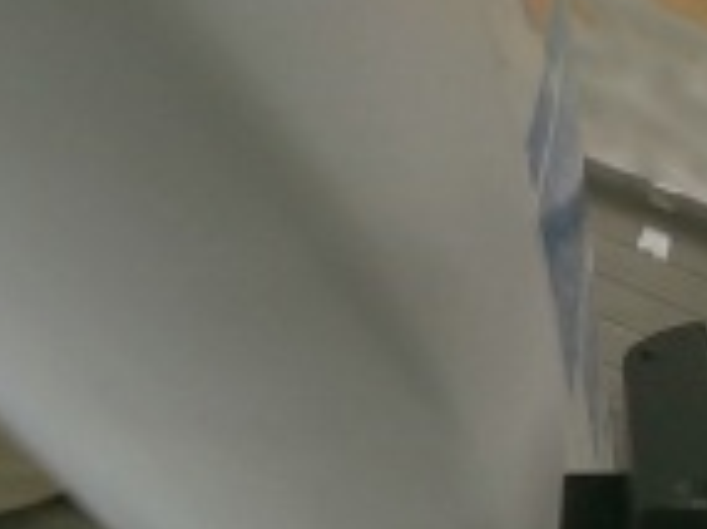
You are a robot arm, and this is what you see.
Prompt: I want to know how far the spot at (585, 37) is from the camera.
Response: Around 232 mm.

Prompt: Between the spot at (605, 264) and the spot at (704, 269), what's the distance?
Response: The distance is about 23 mm.

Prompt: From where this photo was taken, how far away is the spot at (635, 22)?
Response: Estimated at 220 mm.

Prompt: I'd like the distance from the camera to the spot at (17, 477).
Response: Close to 221 mm.

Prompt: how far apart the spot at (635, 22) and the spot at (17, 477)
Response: Approximately 150 mm.

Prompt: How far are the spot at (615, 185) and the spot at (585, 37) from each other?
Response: About 39 mm apart.

